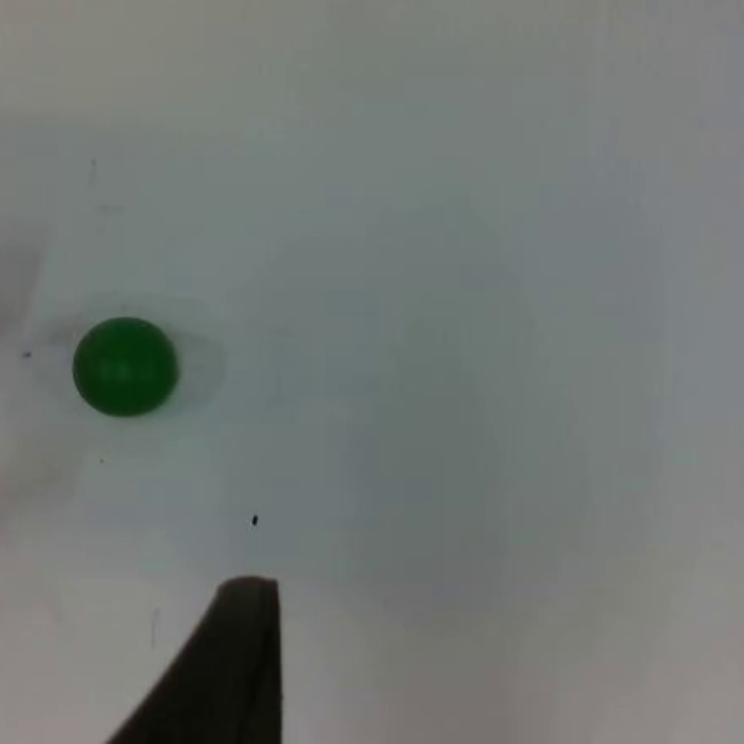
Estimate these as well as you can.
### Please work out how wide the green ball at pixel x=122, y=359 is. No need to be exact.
4 cm

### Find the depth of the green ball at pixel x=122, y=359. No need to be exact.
42 cm

